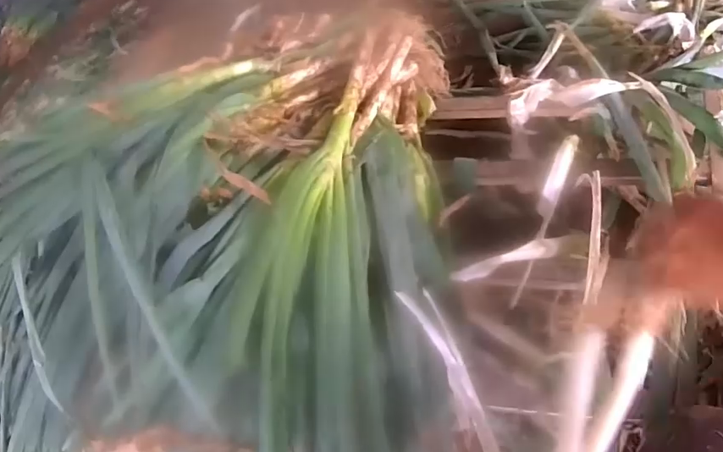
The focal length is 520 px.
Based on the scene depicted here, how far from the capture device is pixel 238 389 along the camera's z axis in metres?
0.52

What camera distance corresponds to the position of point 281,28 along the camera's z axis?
96.0 centimetres

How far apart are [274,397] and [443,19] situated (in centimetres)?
119.4

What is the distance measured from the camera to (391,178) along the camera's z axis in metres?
0.70

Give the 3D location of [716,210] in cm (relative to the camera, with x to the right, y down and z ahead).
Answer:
(26.8, -0.8, 33.3)

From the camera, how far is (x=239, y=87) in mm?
679

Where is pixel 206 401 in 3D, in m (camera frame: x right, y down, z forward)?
(-0.167, 0.178, 0.501)

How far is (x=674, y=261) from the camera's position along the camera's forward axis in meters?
0.37

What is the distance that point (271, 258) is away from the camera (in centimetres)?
54.1

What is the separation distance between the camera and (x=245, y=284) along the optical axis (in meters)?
0.53

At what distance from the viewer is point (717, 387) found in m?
0.46

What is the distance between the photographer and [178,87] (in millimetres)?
614

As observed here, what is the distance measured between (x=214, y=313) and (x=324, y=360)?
5.13 inches

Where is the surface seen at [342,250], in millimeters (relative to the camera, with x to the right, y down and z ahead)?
(-22, 28, 597)
